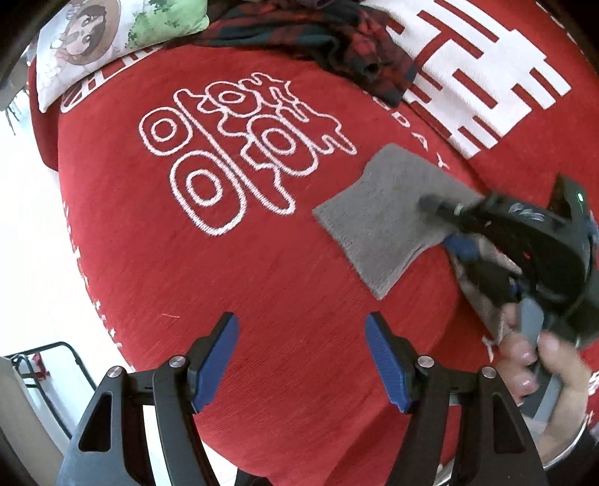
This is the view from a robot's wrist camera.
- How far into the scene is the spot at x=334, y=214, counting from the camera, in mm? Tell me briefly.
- Somewhere near 184 mm.
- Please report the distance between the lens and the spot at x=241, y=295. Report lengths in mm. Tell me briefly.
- 154 mm or so.
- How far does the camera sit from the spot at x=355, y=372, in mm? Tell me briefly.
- 152 mm from the camera.
